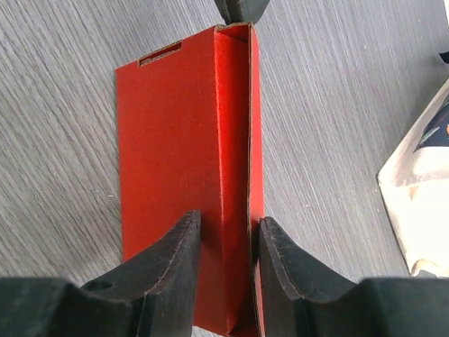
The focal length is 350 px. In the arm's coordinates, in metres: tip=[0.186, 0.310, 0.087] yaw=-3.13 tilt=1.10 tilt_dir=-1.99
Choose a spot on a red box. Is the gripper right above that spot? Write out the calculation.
Red box: at (190, 116)
Going straight down, the gripper lands at: (228, 222)
Offset right in the picture: about -0.014 m
Offset up in the picture: about 0.044 m
Picture right, in the arm's axes = (cos(yaw), sin(yaw)) = (cos(-3.13), sin(-3.13)) = (-1.000, -0.012)
Picture up, in the arm's axes = (-sin(yaw), cos(yaw)) = (0.012, -1.000)
Move = offset right * picture right + offset up * picture up = -0.014 * (-1.000, -0.012) + 0.044 * (0.012, -1.000) = (0.015, -0.044) m
Target = tip + move = (0.186, 0.310) + (0.015, -0.044) = (0.201, 0.266) m
Distance to move = sqrt(0.015^2 + (-0.044)^2) = 0.046 m
Lined up (within 0.02 m)? 0.046 >= 0.02, so no
